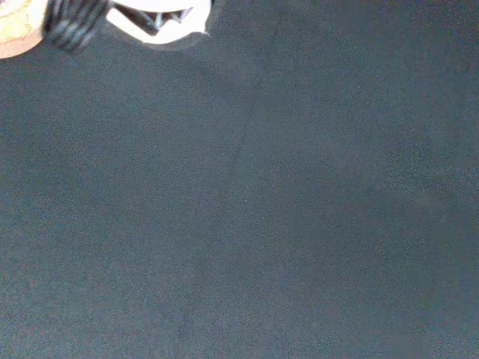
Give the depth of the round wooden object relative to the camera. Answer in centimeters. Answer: 26 cm
